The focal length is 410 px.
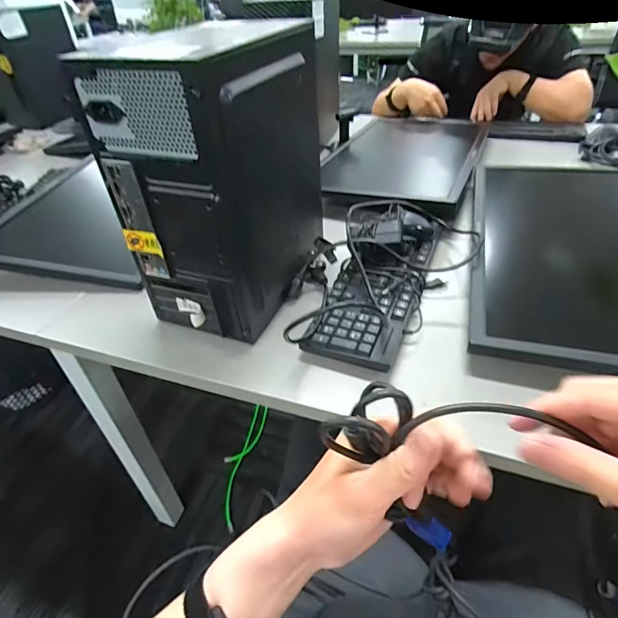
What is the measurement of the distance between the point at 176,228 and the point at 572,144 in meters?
1.130

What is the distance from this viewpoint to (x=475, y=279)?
0.604 m

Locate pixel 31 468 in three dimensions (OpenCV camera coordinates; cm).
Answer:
(-87.5, 50.4, 129.7)

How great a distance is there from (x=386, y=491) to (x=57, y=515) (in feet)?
4.177

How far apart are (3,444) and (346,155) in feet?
4.604

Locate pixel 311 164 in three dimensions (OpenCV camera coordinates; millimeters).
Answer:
(3, -220, 625)

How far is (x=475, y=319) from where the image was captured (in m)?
0.535

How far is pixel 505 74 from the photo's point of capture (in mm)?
1221

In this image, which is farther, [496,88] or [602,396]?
[496,88]

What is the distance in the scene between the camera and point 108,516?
3.655 ft

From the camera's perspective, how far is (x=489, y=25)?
3.510 feet

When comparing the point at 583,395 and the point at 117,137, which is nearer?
the point at 583,395

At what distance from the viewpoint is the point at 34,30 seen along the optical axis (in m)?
1.525

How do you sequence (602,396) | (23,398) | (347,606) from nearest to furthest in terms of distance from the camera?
(602,396) < (347,606) < (23,398)

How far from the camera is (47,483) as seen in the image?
4.148 ft

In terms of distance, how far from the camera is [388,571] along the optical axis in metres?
0.451

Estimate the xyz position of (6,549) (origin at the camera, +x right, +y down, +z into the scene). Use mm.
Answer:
(-817, 650, 1110)

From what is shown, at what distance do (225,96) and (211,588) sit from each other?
422 millimetres

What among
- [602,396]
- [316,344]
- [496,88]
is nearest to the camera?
[602,396]

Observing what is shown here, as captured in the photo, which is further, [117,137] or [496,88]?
[496,88]

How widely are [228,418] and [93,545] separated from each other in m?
0.489

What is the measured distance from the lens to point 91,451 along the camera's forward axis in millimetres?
1309

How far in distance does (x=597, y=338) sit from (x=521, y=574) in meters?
0.545
